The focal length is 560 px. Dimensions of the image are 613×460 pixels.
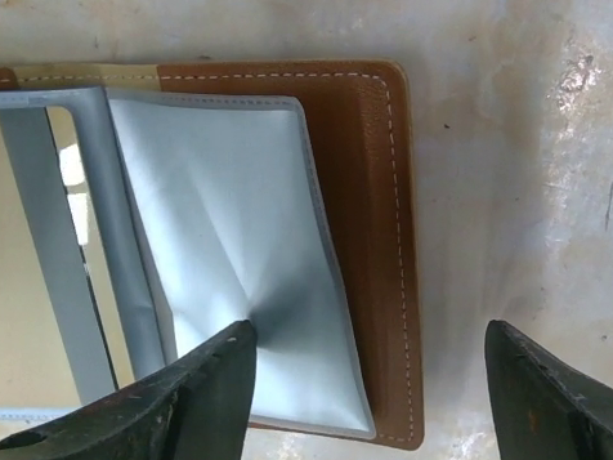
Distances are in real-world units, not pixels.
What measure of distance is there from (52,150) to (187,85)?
1.49 inches

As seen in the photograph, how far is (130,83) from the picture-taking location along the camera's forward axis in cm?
14.3

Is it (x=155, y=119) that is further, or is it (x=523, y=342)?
(x=155, y=119)

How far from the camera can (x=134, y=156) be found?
0.144m

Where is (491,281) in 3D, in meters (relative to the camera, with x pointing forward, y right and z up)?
(0.146, 0.050, -0.014)

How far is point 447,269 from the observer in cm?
14.7

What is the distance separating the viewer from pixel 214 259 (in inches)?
5.85

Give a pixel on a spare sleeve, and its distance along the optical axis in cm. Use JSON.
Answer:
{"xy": [224, 224], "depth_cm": 14.4}

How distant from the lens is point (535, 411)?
0.097m

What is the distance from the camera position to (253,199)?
0.140m

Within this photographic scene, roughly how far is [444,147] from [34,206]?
0.106m

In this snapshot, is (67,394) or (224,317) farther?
(67,394)

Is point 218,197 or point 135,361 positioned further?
point 135,361

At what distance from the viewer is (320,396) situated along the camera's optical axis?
15.8 centimetres

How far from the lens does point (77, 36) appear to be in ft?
0.481

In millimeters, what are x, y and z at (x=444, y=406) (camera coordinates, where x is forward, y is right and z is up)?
(163, 42, -54)

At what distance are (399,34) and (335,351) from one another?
0.271 feet

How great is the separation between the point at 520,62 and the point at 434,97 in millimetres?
21
